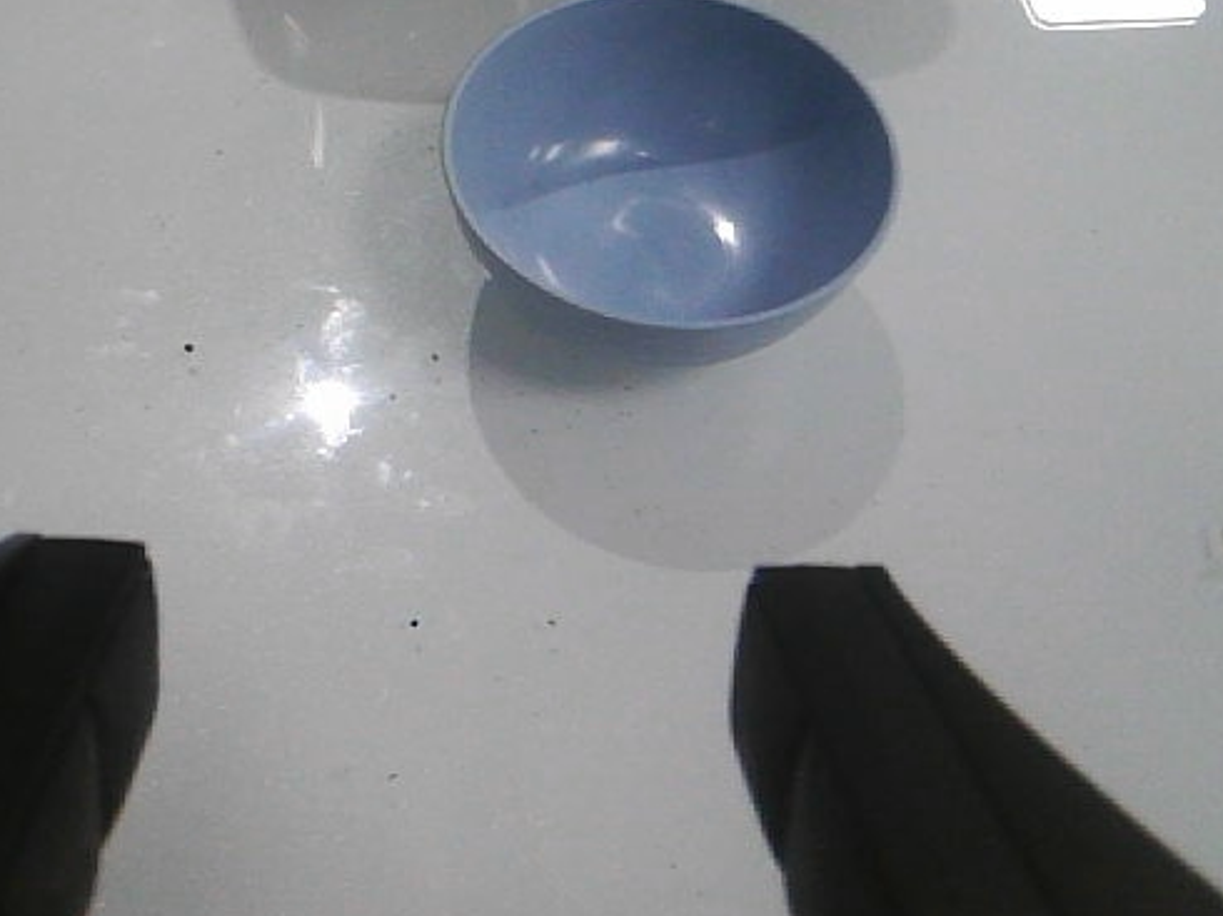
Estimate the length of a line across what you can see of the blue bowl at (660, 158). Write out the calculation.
Actual size ≈ 13.5 cm
Edges: (456, 91), (882, 233)
Size in pixels = sqrt((882 - 456)^2 + (233 - 91)^2) = 449 px
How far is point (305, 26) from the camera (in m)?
0.474
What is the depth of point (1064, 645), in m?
0.339
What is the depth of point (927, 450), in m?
0.372
